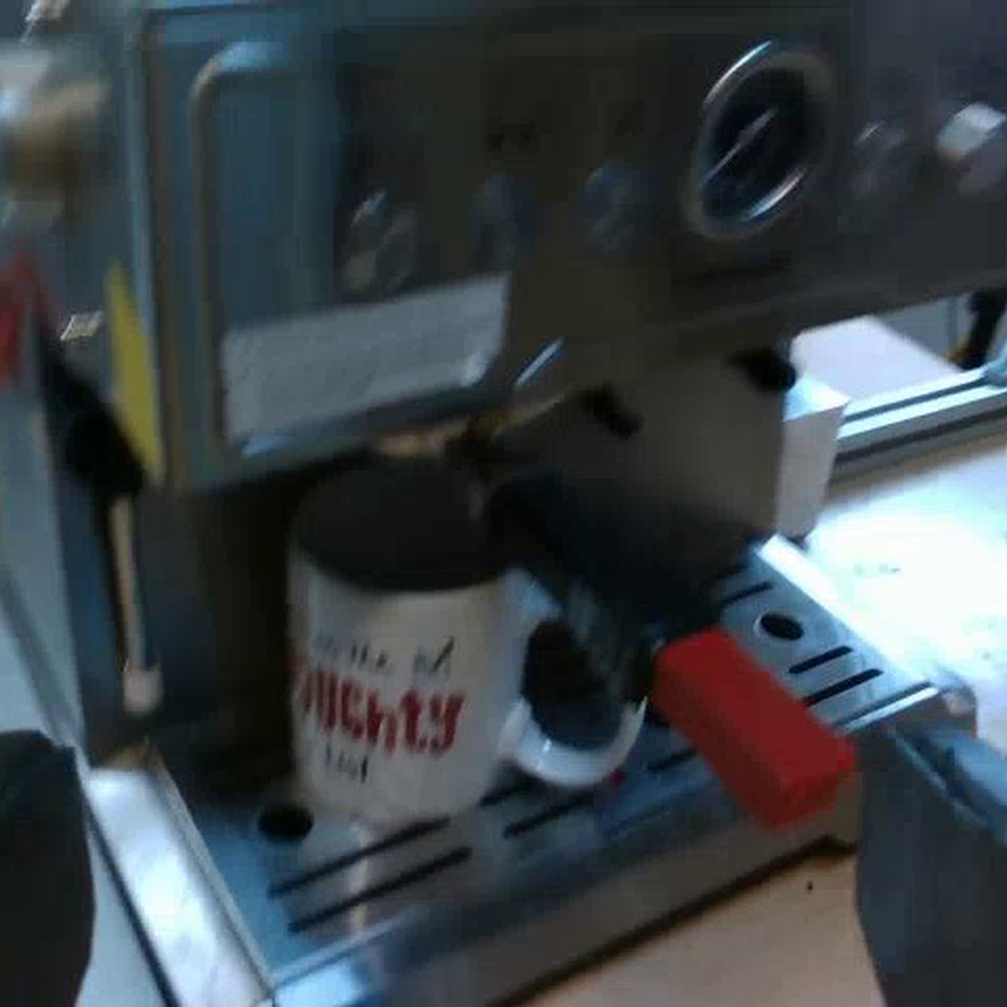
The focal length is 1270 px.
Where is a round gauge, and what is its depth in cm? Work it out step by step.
Position in the image: (760, 143)
Edge pixels: (740, 235), (784, 49)
Apparent size = √((784 − 740)² + (235 − 49)²) = 191 px
Real size ≈ 4.4 cm
Depth = focal length × real size ÷ apparent size = 1270 × 4.4 ÷ 191 = 29.3 cm
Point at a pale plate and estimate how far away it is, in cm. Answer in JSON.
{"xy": [361, 357], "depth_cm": 28.4}
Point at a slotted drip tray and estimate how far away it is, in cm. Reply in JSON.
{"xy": [456, 882], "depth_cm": 40.6}
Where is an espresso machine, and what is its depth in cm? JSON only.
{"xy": [456, 229], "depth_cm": 27.9}
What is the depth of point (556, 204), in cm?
28.9
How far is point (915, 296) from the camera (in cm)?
37.4
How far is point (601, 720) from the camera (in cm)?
46.8
